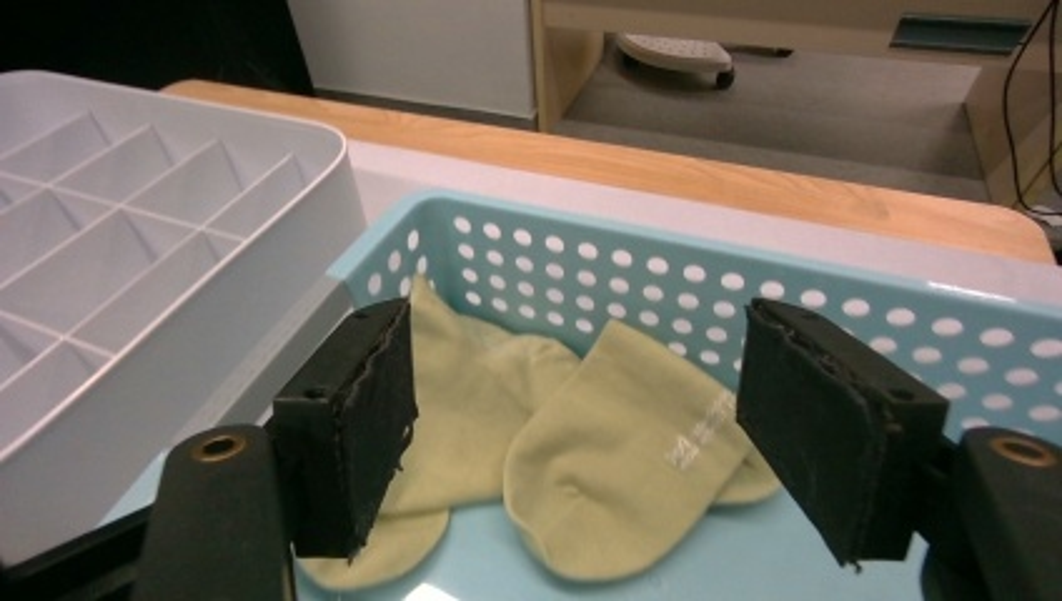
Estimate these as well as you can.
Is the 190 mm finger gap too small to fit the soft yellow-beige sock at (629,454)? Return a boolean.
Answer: false
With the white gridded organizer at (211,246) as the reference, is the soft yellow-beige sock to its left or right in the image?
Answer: right
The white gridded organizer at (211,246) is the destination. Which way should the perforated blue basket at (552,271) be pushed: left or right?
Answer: left
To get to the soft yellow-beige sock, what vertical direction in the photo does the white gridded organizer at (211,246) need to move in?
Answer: down
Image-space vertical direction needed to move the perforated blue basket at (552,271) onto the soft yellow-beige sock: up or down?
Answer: down
